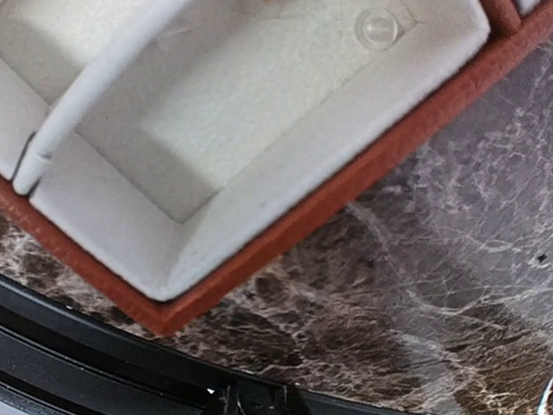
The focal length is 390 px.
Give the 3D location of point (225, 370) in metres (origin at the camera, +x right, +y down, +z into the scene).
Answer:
(-0.012, 0.040, 0.088)

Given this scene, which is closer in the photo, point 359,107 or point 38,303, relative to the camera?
point 359,107

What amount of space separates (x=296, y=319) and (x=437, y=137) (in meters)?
0.05

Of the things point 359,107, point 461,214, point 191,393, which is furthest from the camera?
point 191,393

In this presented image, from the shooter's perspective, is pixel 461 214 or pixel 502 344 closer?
pixel 461 214

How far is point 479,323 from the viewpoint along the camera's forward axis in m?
0.09

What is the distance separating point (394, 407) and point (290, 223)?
0.09 m

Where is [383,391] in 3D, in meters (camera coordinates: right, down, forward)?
(0.031, 0.052, 0.099)

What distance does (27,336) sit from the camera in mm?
82

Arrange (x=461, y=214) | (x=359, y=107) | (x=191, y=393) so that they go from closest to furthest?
(x=359, y=107) < (x=461, y=214) < (x=191, y=393)

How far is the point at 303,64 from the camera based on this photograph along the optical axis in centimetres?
5.4

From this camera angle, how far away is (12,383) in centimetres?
9.1

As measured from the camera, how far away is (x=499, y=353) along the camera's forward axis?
0.321 ft

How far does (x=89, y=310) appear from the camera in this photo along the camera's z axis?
0.253 feet

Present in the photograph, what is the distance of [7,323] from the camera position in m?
0.08

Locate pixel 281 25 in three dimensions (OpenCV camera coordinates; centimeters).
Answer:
(0.1, -2.6, 5.1)

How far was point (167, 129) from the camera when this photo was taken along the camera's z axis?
2.24 inches

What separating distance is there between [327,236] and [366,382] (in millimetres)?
50

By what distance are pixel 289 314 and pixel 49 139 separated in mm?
60

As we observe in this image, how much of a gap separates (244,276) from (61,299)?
54 mm

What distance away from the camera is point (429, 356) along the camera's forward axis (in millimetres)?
93

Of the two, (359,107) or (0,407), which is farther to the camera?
(0,407)

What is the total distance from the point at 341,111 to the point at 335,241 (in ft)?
0.10
